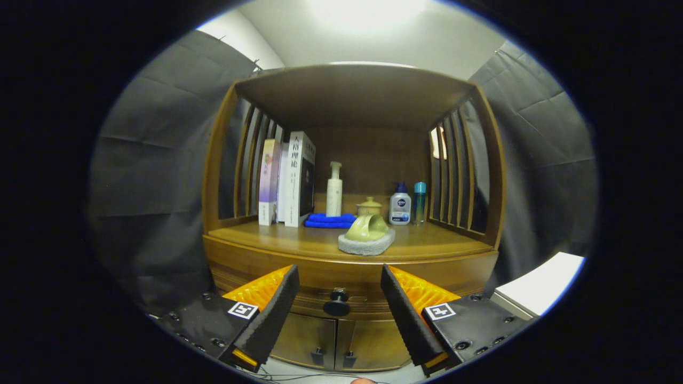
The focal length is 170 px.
Query: how far apart the folded blue cloth at 330,220 and the teal bottle at 420,201
[cm]
Result: Around 26.8 cm
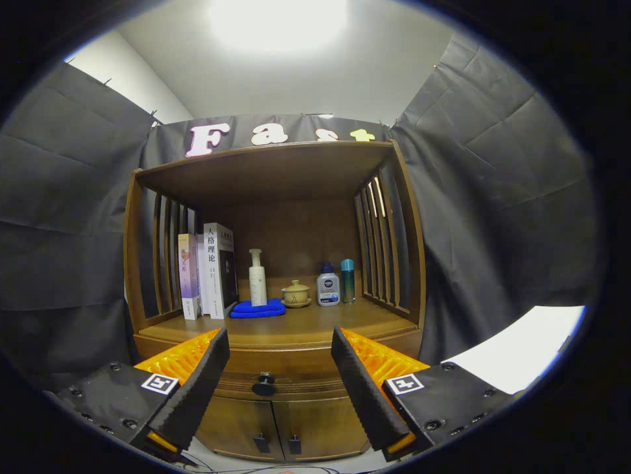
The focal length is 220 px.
Query: how far apart the folded blue cloth at 258,309 and the closed drawer at 280,385
[cm]
Result: Around 24.0 cm
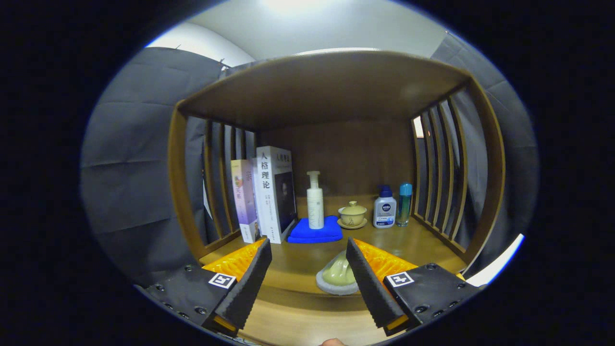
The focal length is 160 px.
Query: how far apart the bench at 298,262 and the slim teal bottle at 404,204
[cm]
Result: Around 32.3 cm
